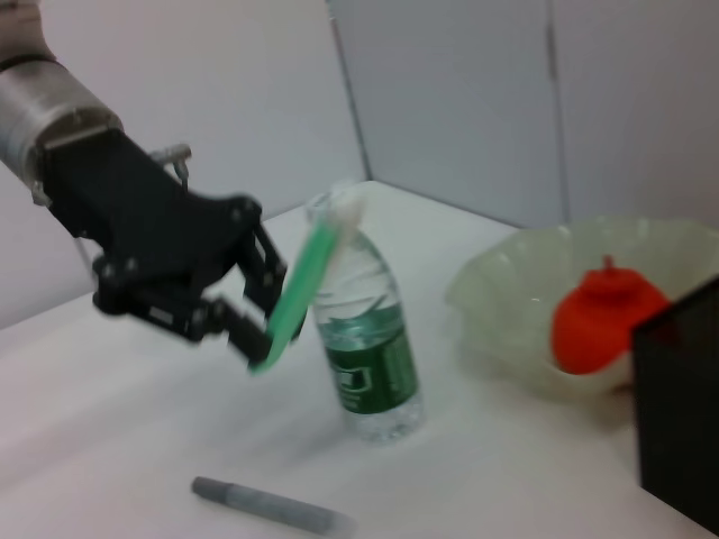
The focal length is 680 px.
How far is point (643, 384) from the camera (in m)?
0.353
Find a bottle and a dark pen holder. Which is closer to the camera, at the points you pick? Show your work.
Bottle: at (357, 305), depth ≈ 43.4 cm
Dark pen holder: at (663, 398), depth ≈ 34.5 cm
Compare the depths: 34.5 < 43.4
Answer: dark pen holder
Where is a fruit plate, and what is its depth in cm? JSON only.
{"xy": [508, 291], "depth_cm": 57.3}
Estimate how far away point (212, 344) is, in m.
0.664
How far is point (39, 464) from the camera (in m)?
0.551
